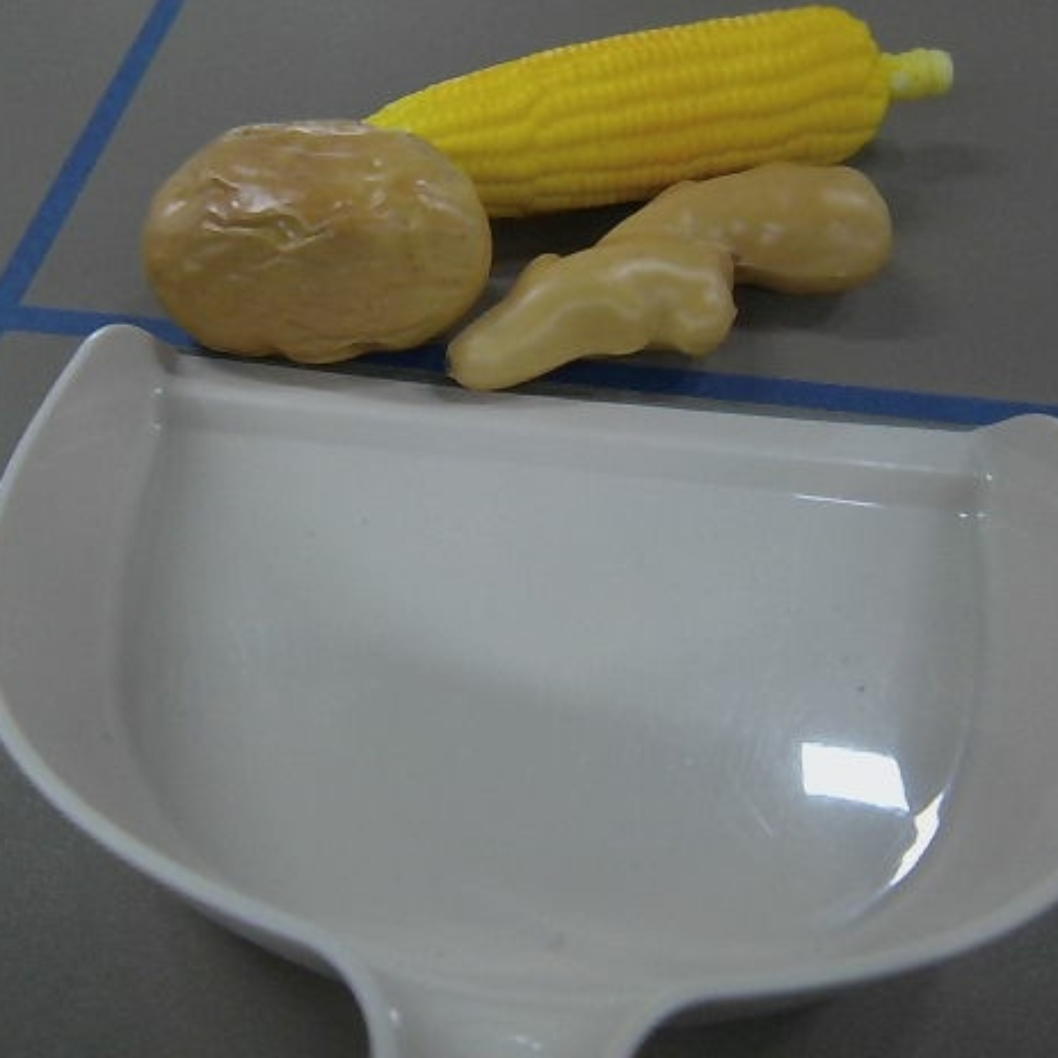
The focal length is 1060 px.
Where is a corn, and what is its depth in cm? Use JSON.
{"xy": [611, 119], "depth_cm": 30.1}
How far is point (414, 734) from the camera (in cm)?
22.8
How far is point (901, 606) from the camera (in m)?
0.25
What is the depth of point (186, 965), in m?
0.20
